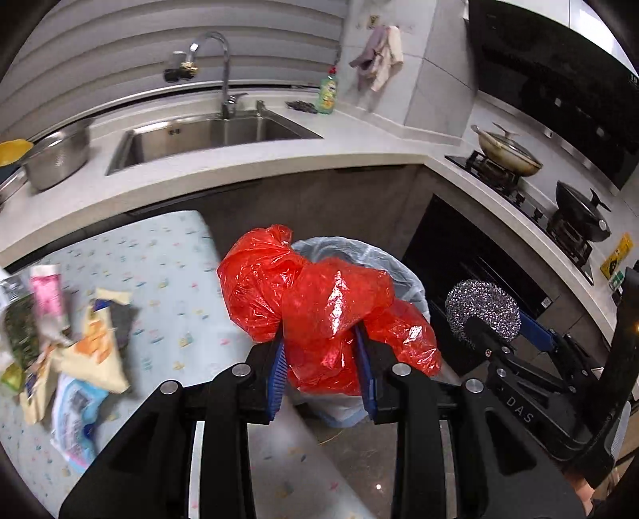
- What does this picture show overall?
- A black two-jawed gripper holds a crumpled red plastic bag over a lined bin in a kitchen with a curved-looking counter, a sink, a gas stove and a table with snack packets on it.
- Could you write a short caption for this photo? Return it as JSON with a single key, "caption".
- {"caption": "A gripper holds a crumpled red plastic bag in a kitchen"}
- At what distance from the camera does the crumpled red plastic bag at (316, 304) appear in cm? Roughly is fine.
- Approx. 11 centimeters
- Compute the depth difference, the trash bin at (407, 276) minus the flower-patterned table at (168, 280). Report lengths in cm. Roughly is fine.
- Approx. 9 centimeters
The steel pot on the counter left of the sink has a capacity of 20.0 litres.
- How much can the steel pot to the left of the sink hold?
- 20.0 litres
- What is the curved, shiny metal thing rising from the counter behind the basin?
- It is a kitchen faucet.
